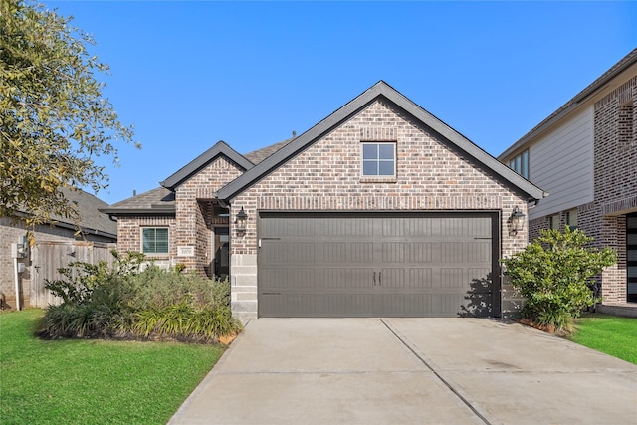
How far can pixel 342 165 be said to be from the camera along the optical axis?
1061 centimetres

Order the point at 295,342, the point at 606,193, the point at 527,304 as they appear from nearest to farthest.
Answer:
1. the point at 295,342
2. the point at 527,304
3. the point at 606,193

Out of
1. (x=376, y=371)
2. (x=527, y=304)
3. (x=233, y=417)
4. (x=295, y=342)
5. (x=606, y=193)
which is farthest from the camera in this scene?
(x=606, y=193)

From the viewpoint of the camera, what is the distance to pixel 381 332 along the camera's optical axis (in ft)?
28.8

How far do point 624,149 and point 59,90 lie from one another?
42.1ft

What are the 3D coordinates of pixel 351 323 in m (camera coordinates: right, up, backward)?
(0.76, -2.53, -9.81)

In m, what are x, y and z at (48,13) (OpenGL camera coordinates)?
(-3.27, 2.41, -5.23)

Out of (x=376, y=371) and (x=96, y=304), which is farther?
(x=96, y=304)

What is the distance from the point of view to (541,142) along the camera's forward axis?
54.1 ft

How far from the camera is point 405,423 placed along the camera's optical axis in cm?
436

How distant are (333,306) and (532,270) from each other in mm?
4559

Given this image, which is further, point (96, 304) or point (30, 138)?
point (96, 304)

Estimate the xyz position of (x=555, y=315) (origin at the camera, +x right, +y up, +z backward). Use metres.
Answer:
(5.01, -2.16, -9.12)

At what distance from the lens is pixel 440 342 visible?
7.89 metres

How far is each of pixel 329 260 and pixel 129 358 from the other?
5268 mm

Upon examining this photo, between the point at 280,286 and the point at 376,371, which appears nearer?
the point at 376,371

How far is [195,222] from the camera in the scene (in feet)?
43.5

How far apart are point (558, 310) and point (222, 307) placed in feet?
22.9

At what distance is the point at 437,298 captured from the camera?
1062 cm

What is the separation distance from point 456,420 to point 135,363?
176 inches

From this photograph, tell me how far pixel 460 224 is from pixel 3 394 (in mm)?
9355

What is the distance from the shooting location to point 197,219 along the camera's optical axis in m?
13.4

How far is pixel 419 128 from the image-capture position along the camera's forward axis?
1066cm
